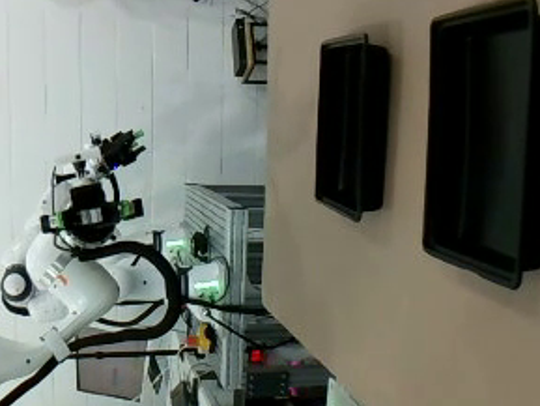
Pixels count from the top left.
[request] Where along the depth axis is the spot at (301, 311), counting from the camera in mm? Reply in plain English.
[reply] The spot at (301, 311) lies at roughly 931 mm from the camera.
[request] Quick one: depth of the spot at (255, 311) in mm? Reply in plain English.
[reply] The spot at (255, 311) appears at a camera distance of 2064 mm.
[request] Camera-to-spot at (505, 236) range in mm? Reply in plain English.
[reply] The spot at (505, 236) appears at a camera distance of 475 mm.
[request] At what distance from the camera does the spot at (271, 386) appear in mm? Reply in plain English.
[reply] The image puts the spot at (271, 386) at a depth of 2218 mm.
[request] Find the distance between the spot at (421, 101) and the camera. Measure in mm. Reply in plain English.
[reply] The range from the camera to the spot at (421, 101) is 609 mm.
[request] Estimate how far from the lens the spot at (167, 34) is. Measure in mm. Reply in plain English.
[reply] From the viewpoint of this photo, the spot at (167, 34) is 3635 mm away.
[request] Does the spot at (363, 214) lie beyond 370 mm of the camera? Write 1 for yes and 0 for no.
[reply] 1
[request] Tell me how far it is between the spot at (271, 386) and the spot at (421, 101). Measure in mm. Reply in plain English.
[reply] The 3D distance between the spot at (271, 386) and the spot at (421, 101) comes to 1766 mm.
